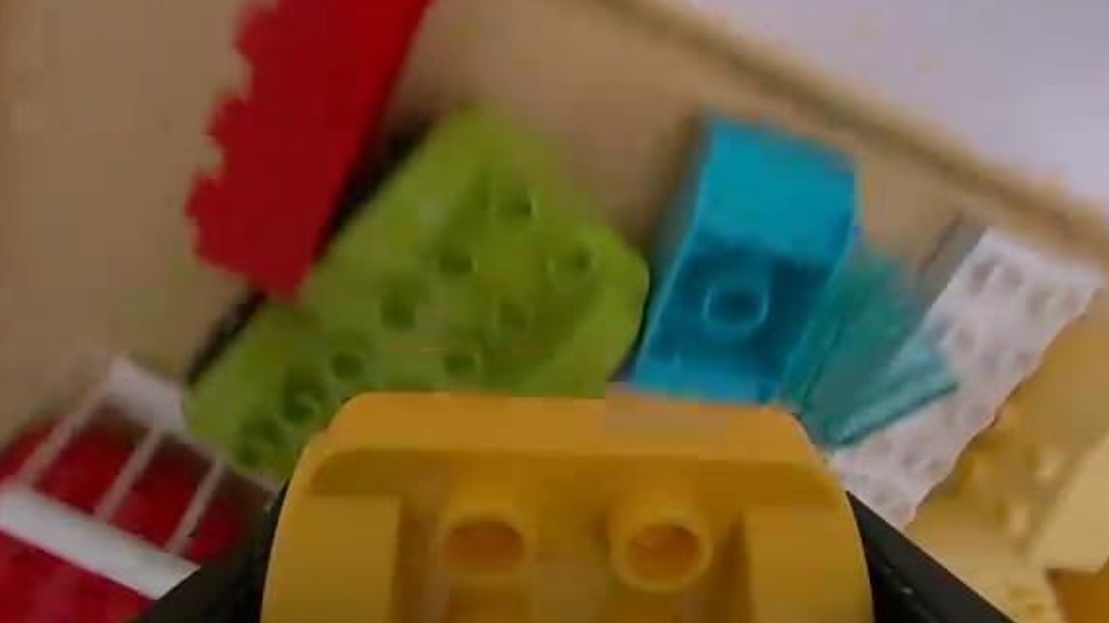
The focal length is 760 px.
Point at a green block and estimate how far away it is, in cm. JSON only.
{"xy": [475, 259], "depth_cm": 14.3}
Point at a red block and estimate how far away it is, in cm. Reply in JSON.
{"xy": [320, 82], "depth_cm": 11.7}
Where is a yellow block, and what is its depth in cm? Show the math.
Pixel: (572, 538)
Edges: (271, 558), (862, 558)
Size in the image = 862 - 271 = 591 px
Actual size ~ 5.3 cm
Distance = focal length * actual size / size in the image = 760 * 5.3 / 591 = 6.8 cm
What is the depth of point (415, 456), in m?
0.072
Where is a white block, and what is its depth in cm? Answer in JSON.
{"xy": [981, 355], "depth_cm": 17.3}
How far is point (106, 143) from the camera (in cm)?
15.2
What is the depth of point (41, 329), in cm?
17.2
